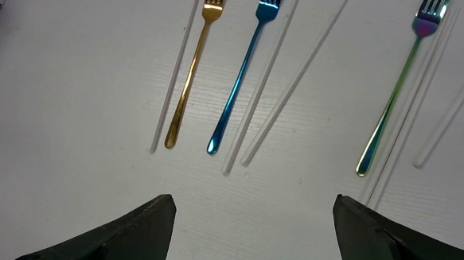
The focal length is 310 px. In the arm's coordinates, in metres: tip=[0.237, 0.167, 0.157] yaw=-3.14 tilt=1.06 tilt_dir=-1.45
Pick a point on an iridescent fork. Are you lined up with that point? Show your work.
Iridescent fork: at (432, 9)
Where the gripper would land, going straight down: (287, 210)
Gap right in the image ≈ 0.147 m
Gap up in the image ≈ 0.194 m
Image right, in the arm's axes = (cos(yaw), sin(yaw)) = (cos(-3.14), sin(-3.14)) = (-1.000, -0.002)
Image up, in the arm's axes = (-sin(yaw), cos(yaw)) = (0.002, -1.000)
Move = gap right × image right + gap up × image up = 0.147 × (-1.000, -0.002) + 0.194 × (0.002, -1.000) = (-0.147, -0.194) m
Target = tip + move = (0.237, 0.167) + (-0.147, -0.194) = (0.090, -0.027) m
Length of the move = √((-0.147)² + (-0.194)²) = 0.243 m
Lined up (within 0.02 m)? 0.243 ≥ 0.02, so no
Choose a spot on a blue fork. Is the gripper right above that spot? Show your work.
Blue fork: at (267, 9)
Where the gripper would land, going straight down: (287, 210)
Gap right in the image ≈ -0.016 m
Gap up in the image ≈ 0.217 m
Image right, in the arm's axes = (cos(yaw), sin(yaw)) = (cos(-3.14), sin(-3.14)) = (-1.000, -0.002)
Image up, in the arm's axes = (-sin(yaw), cos(yaw)) = (0.002, -1.000)
Move = gap right × image right + gap up × image up = -0.016 × (-1.000, -0.002) + 0.217 × (0.002, -1.000) = (0.016, -0.217) m
Target = tip + move = (0.237, 0.167) + (0.016, -0.217) = (0.253, -0.050) m
Length of the move = √(0.016² + (-0.217)²) = 0.218 m
Lined up (within 0.02 m)? 0.218 ≥ 0.02, so no
